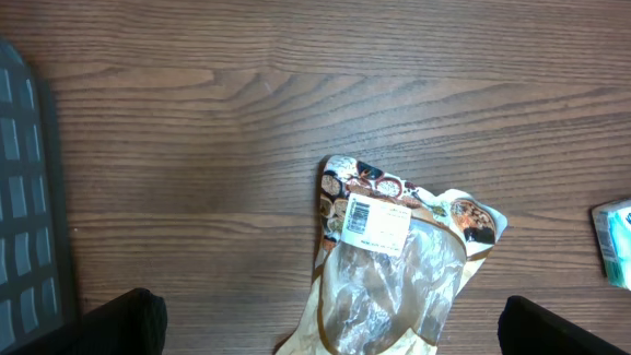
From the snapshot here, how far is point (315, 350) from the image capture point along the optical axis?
0.312m

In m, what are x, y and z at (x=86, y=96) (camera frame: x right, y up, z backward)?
(-0.188, 0.067, -0.300)

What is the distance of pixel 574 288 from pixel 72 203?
0.462m

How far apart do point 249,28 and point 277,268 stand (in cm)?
20.7

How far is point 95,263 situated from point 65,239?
1.19 inches

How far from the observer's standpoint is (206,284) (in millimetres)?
309

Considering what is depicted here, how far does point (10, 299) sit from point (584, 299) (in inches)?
18.08

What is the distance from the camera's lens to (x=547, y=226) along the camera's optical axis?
32.5 cm

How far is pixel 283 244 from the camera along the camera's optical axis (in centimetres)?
31.2

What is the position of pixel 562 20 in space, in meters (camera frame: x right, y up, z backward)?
(0.232, 0.148, -0.323)

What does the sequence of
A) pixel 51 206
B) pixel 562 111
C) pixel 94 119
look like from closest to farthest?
1. pixel 51 206
2. pixel 94 119
3. pixel 562 111

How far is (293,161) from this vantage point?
311 mm

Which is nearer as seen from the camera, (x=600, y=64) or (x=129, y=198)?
(x=129, y=198)

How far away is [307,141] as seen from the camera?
31.1 centimetres

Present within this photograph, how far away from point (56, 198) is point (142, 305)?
257 millimetres

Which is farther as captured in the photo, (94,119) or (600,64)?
(600,64)

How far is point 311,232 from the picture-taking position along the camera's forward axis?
313mm

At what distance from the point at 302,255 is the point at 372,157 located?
0.347ft

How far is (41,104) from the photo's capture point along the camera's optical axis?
0.273m

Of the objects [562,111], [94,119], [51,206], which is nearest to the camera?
[51,206]

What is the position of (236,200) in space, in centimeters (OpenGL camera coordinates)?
(-6.7, -2.0, -30.8)

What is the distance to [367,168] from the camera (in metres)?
0.277

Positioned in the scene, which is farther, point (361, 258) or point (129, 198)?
point (129, 198)
